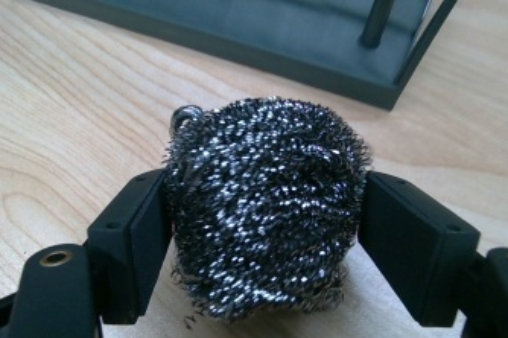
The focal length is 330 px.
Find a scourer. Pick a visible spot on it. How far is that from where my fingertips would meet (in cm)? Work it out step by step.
Where the fingertips would meet: at (265, 201), depth ~ 11.2 cm
Scourer: at (268, 162), depth ~ 7.8 cm
Ahead = object depth - fingertip depth = 7.8 - 11.2 = -3.4 cm
Right of the fingertips ~ -0.2 cm
Down from the fingertips ~ -1.1 cm
Straight-line distance = sqrt(ahead**2 + right**2 + down**2) = sqrt((-3.4)**2 + (-0.2)**2 + (-1.1)**2) = 3.6 cm
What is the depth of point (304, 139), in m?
0.08
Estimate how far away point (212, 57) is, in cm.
16.8
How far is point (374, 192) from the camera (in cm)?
8.8
